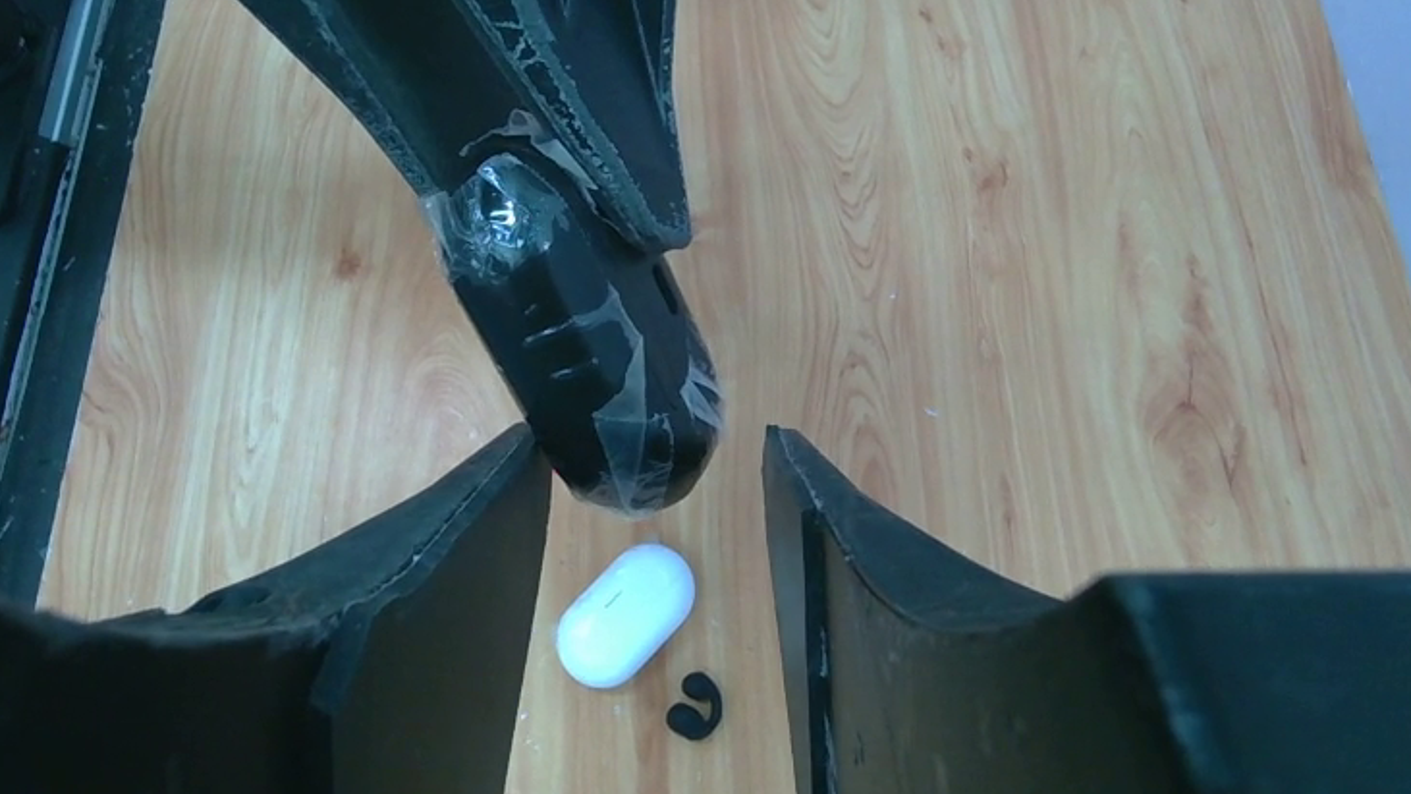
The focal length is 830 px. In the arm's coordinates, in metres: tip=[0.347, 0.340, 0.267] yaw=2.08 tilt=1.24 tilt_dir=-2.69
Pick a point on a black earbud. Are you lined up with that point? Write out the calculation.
Black earbud: at (690, 723)
Where the gripper would land, going straight down: (657, 446)
Gap right in the picture ≈ 0.037 m
Gap up in the picture ≈ -0.063 m
Picture right, in the arm's axes = (cos(yaw), sin(yaw)) = (cos(2.08), sin(2.08)) = (-0.487, 0.873)
Picture up, in the arm's axes = (-sin(yaw), cos(yaw)) = (-0.873, -0.487)
Move = gap right × picture right + gap up × picture up = 0.037 × (-0.487, 0.873) + (-0.063) × (-0.873, -0.487) = (0.037, 0.063) m
Goal = tip + move = (0.347, 0.340) + (0.037, 0.063) = (0.384, 0.403) m
Distance to move = √(0.037² + 0.063²) = 0.073 m
Lined up (within 0.02 m)? 0.073 ≥ 0.02, so no
